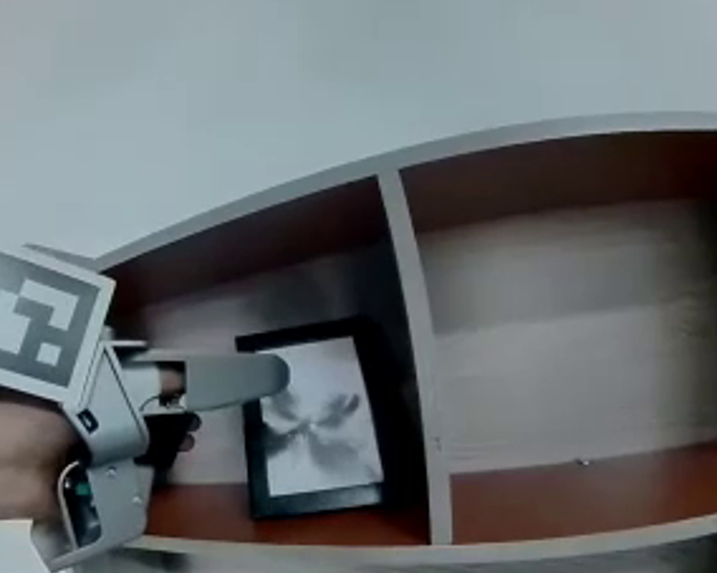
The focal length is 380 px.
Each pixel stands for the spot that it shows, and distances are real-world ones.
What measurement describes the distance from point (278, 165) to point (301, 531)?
1.071 feet

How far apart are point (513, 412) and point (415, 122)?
10.38 inches

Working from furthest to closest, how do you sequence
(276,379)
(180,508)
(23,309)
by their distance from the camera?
(180,508), (276,379), (23,309)

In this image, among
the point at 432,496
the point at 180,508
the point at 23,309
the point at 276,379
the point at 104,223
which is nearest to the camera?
the point at 23,309

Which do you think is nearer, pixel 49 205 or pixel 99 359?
pixel 99 359

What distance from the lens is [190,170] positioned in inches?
15.53

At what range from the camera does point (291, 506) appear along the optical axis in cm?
23.5

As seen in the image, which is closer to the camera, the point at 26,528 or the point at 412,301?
the point at 412,301

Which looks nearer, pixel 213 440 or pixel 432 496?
pixel 432 496

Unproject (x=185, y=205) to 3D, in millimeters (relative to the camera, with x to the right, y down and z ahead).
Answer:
(-176, -94, 388)

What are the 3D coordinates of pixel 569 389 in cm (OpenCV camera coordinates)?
(17.8, 7.4, 31.3)

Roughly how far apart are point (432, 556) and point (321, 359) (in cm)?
15.2

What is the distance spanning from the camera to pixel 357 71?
38.7 cm

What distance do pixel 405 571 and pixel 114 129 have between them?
0.594 metres

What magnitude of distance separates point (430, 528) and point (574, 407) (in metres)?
0.187

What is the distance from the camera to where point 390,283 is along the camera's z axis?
34.8 centimetres

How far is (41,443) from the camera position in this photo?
0.122m

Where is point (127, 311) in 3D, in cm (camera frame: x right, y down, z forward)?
(-24.9, 1.7, 37.0)

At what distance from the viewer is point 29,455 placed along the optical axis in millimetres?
117

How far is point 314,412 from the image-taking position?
0.866 feet

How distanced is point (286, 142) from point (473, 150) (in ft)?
0.726

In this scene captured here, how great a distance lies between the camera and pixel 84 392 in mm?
130

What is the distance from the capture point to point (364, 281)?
351 millimetres
